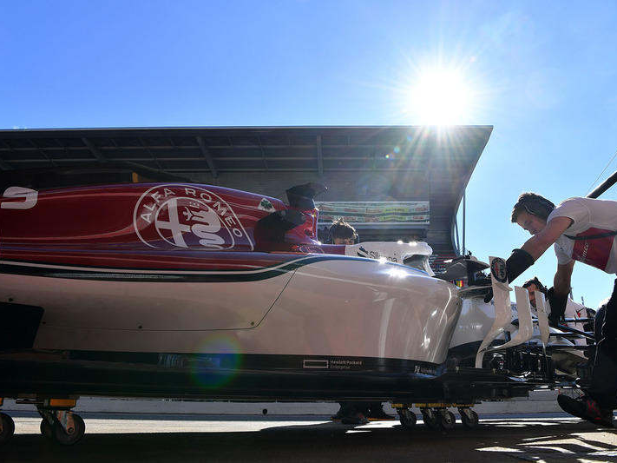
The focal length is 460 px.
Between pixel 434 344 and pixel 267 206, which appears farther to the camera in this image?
pixel 267 206

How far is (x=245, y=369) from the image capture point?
6.85ft

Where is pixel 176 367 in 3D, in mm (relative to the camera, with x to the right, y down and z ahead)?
(-576, 592, 2021)

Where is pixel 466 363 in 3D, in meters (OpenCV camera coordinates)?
(1.13, 0.95, 3.24)

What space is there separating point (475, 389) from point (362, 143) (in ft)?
44.2

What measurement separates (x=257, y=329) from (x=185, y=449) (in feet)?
2.13

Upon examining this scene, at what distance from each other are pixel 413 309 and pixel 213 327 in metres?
1.02

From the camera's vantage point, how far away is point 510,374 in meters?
2.94

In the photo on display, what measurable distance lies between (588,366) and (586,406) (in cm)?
101

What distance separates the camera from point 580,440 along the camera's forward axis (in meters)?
2.37

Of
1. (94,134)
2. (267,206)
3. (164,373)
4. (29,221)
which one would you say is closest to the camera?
(164,373)

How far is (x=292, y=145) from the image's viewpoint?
15793mm

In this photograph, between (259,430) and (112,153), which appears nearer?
(259,430)

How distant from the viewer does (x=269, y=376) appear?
6.93ft

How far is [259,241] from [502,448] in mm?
1710

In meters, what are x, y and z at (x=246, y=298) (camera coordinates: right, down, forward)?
(-0.29, 0.32, 2.19)

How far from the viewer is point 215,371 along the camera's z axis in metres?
2.03

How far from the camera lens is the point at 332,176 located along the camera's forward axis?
1659 centimetres

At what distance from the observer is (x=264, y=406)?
24.3 feet

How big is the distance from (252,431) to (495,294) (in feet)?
7.06

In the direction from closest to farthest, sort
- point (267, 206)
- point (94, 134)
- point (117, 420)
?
point (267, 206)
point (117, 420)
point (94, 134)

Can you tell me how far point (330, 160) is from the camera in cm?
1620

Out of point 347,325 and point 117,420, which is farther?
point 117,420
